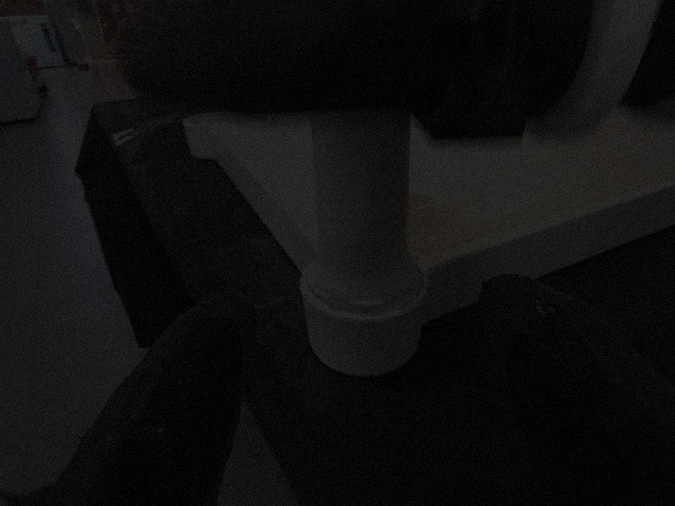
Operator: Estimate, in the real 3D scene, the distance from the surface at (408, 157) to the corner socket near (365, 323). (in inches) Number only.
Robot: 2.9
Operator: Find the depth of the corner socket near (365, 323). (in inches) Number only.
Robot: 7.4
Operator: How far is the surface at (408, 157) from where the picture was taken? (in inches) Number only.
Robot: 6.1
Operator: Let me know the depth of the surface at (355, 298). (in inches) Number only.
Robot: 7.2
